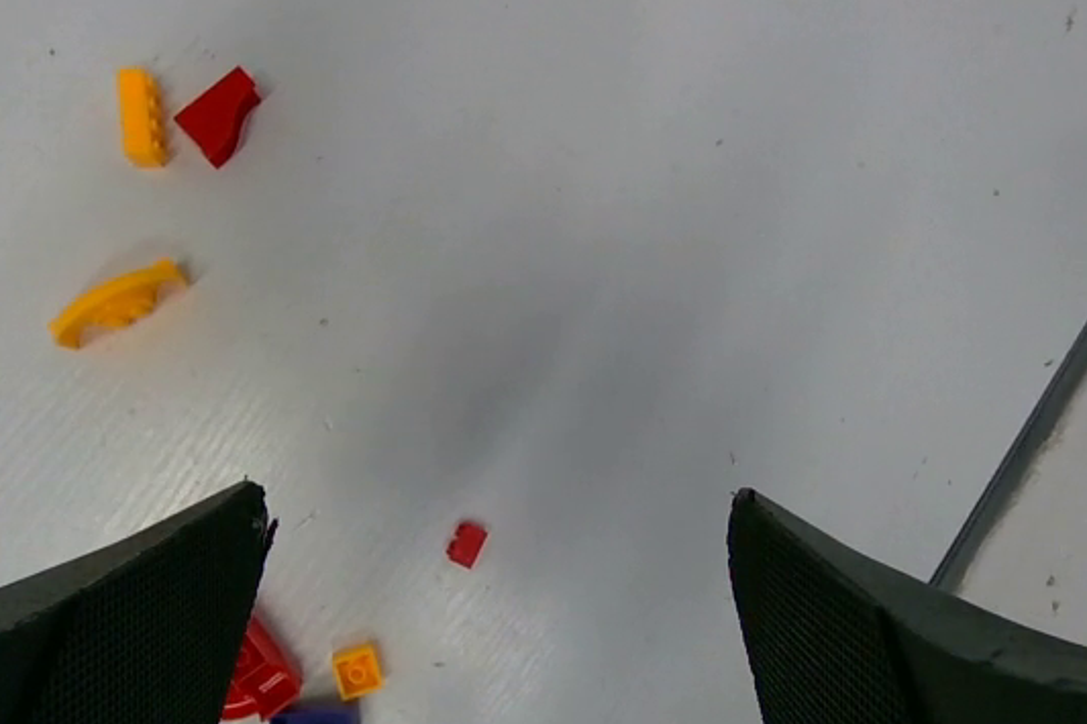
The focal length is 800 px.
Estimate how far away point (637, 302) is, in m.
0.34
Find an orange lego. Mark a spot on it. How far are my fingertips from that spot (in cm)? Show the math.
Where the fingertips would meet: at (493, 499), depth ≈ 14.9 cm
Orange lego: at (117, 302), depth ≈ 28.2 cm
Ahead = object depth - fingertip depth = 28.2 - 14.9 = 13.3 cm
Right of the fingertips ≈ -13.9 cm
Down from the fingertips ≈ -5.4 cm
Total distance = √(ahead² + right² + down²) = √(13.3² + (-13.9)² + (-5.4)²) = 20.0 cm
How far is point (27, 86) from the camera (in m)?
0.29
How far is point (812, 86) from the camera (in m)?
0.35
